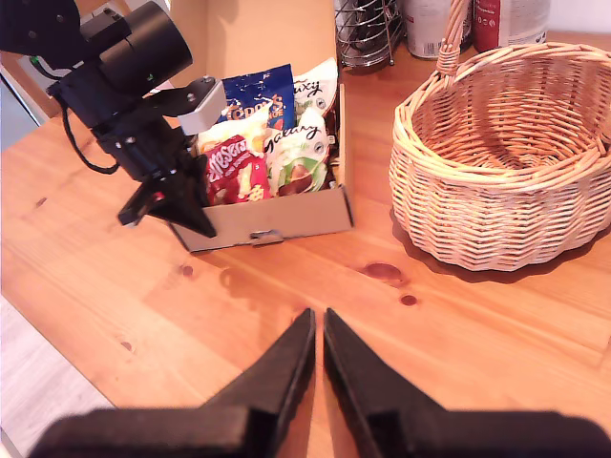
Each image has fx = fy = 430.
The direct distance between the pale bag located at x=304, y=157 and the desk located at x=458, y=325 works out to nine inches.
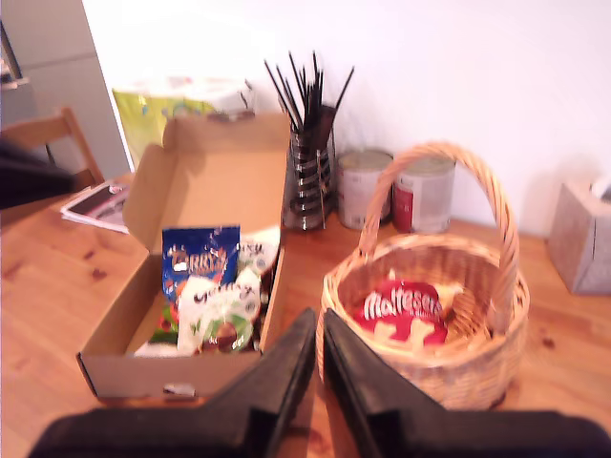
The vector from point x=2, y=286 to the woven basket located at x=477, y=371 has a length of twenty-nine inches.
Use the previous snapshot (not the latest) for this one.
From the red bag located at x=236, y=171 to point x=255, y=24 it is eleven inches.
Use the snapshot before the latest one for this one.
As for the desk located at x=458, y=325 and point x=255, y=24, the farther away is point x=255, y=24.
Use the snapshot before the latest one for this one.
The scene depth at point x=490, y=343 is fourteen inches.
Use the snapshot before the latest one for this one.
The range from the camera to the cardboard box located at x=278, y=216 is seventeen inches.
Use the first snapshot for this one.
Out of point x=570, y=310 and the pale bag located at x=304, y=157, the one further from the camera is the pale bag located at x=304, y=157.
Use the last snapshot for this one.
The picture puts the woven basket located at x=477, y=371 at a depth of fifteen inches.
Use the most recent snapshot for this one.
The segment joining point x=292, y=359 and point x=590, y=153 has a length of twenty-seven inches.
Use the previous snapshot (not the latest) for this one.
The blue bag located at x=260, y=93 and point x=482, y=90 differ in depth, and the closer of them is point x=482, y=90.
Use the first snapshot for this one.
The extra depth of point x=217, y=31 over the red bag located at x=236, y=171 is six inches.
